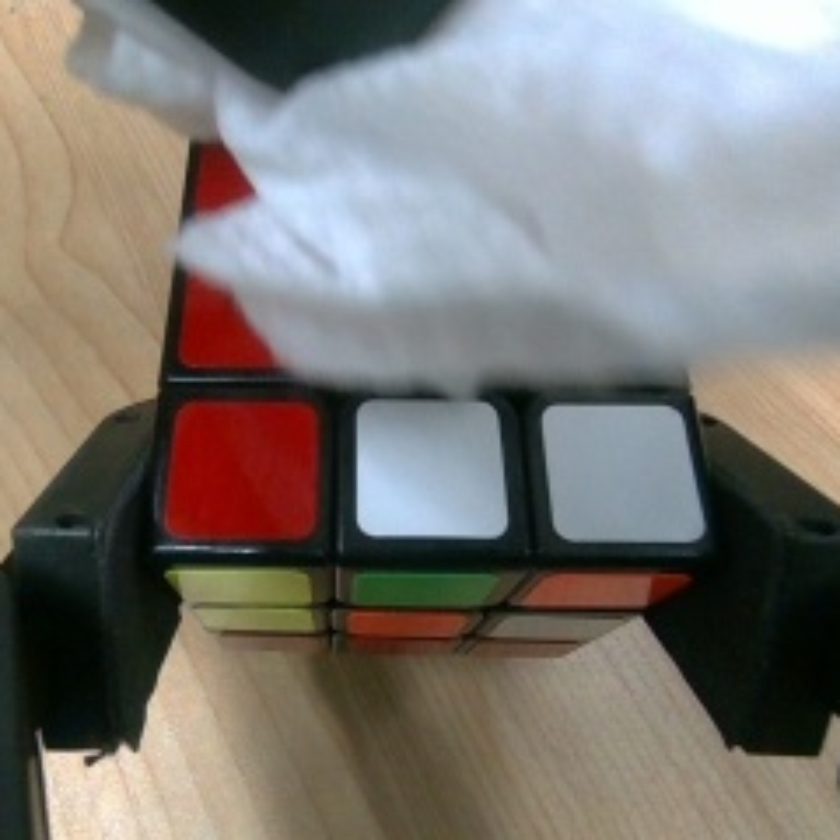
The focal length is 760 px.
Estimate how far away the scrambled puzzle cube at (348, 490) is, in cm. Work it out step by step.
Real size ≈ 5.4 cm
Opposite edges: (159, 448), (698, 568)
Size in the image = √((698 - 159)² + (568 - 448)²) = 552 px
Depth = focal length · real size / size in the image = 760 · 5.4 / 552 = 7.4 cm
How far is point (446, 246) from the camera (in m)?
0.07
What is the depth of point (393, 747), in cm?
13.8
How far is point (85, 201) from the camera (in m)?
0.21
